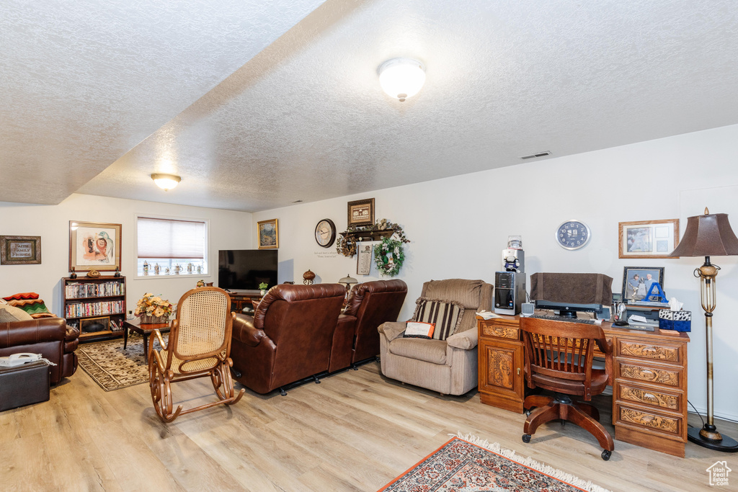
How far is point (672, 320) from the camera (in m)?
2.66
